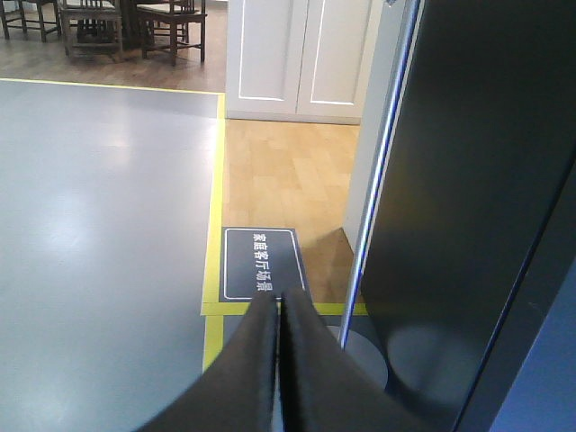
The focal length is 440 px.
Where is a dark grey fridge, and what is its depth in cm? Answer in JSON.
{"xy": [467, 197], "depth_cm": 85.9}
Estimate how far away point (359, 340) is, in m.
1.263
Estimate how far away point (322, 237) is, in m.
1.846
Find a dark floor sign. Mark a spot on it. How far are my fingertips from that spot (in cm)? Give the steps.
Where the fingertips would meet: pixel (279, 307), depth ~ 12.0 cm
Dark floor sign: pixel (264, 263), depth ~ 165.2 cm
Forward = object depth - fingertip depth = 165.2 - 12.0 = 153.2 cm
Right of the fingertips ~ -5.5 cm
Down from the fingertips ~ 22.0 cm
Straight-line distance = sqrt(forward**2 + right**2 + down**2) = sqrt(153.2**2 + (-5.5)**2 + 22.0**2) = 154.9 cm
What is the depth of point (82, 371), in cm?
119.1
